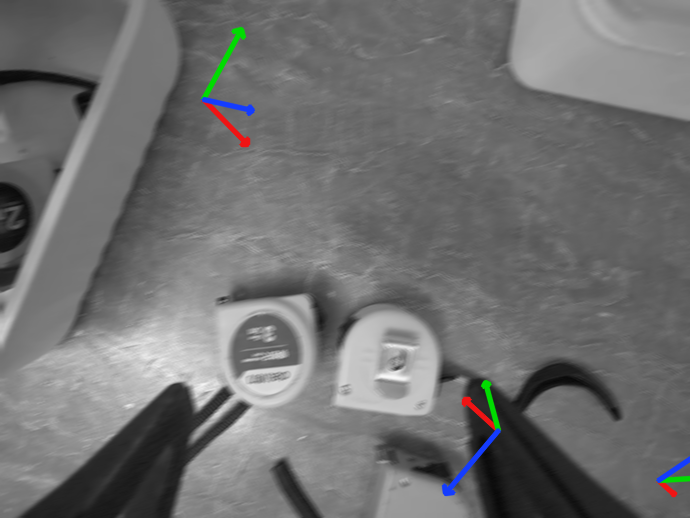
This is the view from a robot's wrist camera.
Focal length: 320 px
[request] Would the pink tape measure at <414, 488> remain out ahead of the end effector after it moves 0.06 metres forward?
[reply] no
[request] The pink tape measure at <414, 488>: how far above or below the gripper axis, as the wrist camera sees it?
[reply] I'd say 0.119 metres down.
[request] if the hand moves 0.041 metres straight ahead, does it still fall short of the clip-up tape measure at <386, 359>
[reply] yes
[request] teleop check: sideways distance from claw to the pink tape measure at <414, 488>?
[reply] Roughly 0.050 metres to the right for the pink tape measure at <414, 488>.
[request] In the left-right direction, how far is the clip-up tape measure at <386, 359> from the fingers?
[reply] 0.033 metres to the right, approximately.
